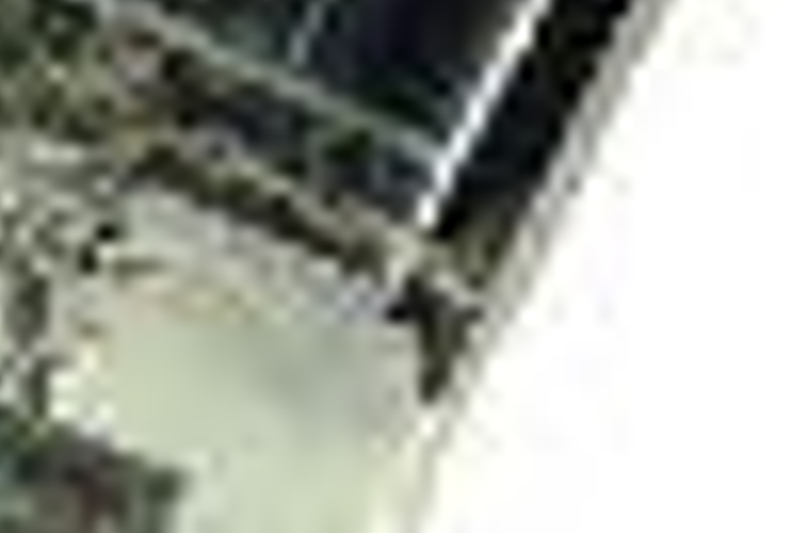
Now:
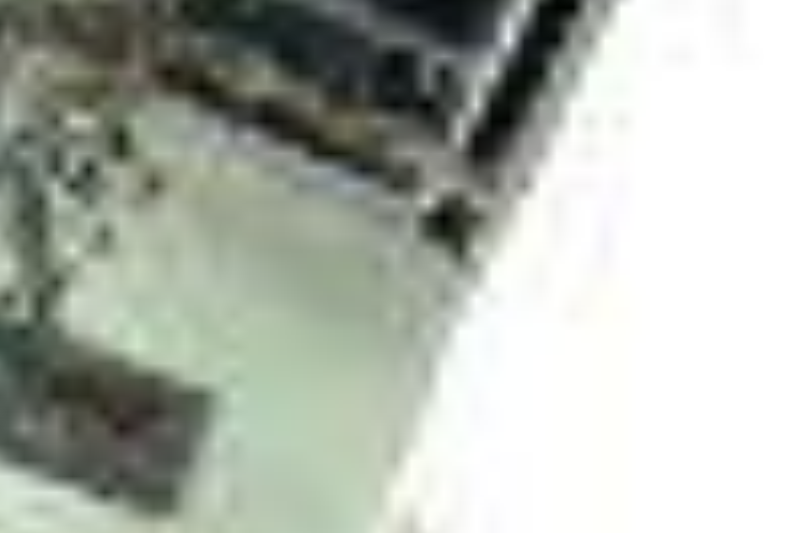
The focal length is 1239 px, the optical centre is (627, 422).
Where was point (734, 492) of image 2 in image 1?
out of view
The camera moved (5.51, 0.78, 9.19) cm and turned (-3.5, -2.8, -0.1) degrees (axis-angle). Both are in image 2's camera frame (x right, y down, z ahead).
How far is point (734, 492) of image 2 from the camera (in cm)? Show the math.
In image 1: out of view, so can't triangulate
Estimated depth: about 57.5 cm
